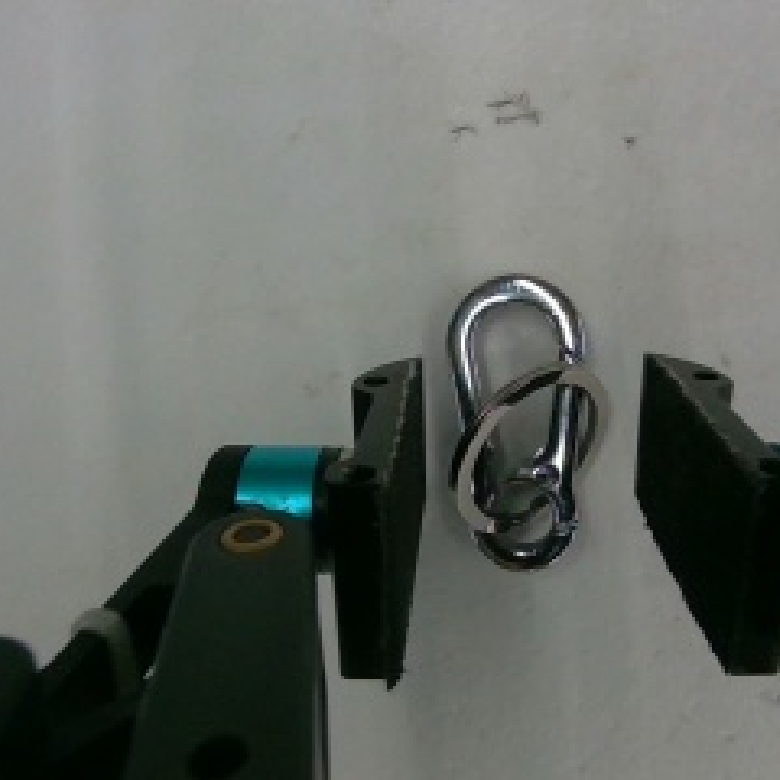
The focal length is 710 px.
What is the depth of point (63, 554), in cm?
12.4
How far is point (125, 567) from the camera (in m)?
0.124
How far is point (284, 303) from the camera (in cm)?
12.5
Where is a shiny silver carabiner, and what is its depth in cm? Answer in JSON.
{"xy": [502, 498], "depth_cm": 11.9}
